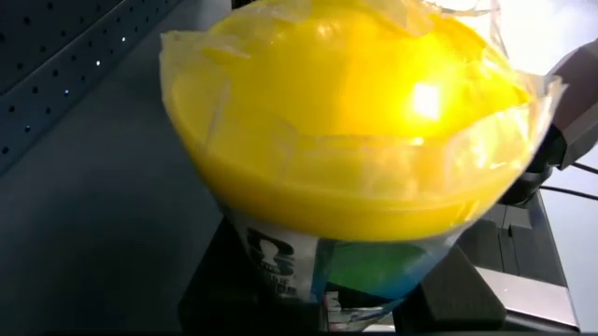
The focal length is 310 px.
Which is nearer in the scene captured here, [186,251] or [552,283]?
[186,251]

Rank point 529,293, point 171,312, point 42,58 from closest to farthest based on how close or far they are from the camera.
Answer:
point 171,312 → point 42,58 → point 529,293

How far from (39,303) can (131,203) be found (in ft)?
0.28

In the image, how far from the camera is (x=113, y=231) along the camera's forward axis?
0.23 m

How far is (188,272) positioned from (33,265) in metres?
0.11

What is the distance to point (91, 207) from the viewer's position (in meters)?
0.24

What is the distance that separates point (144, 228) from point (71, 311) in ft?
0.22

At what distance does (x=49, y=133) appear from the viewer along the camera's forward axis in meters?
0.28

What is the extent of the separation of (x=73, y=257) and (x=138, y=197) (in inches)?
2.37

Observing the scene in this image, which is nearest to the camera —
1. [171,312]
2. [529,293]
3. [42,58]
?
[171,312]

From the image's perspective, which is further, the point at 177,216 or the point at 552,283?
the point at 552,283

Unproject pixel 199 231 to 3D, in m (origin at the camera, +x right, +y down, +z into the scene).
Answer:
(-0.080, 0.045, 0.246)

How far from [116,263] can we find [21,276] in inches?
2.32

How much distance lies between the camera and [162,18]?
408 millimetres

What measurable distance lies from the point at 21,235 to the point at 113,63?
8.07 inches

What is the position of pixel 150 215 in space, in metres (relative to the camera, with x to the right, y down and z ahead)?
(-0.119, 0.032, 0.246)

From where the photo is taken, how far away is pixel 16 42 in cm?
23.2

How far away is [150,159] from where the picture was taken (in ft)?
0.90

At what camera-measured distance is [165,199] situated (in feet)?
0.83

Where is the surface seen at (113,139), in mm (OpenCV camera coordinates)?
(-171, -33, 281)

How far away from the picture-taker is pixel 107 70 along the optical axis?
0.33m

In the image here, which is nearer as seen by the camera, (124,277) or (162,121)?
(124,277)

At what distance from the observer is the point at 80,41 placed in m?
0.29
